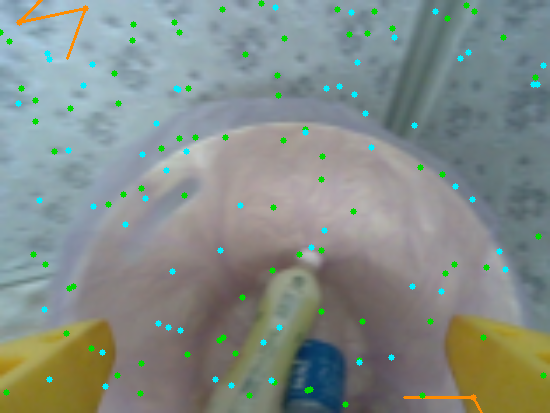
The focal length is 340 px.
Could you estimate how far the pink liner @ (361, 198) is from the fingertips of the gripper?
The straight-line distance between the gripper tips and the pink liner @ (361, 198) is 23.4 cm.
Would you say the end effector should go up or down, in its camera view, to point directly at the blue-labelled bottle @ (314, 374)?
In the camera picture, the jaws need to travel toward the blue-labelled bottle @ (314, 374) by going down.
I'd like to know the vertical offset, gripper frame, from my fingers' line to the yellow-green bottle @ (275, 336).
The tool-frame vertical offset from the gripper line to the yellow-green bottle @ (275, 336) comes out to 19.8 cm down.
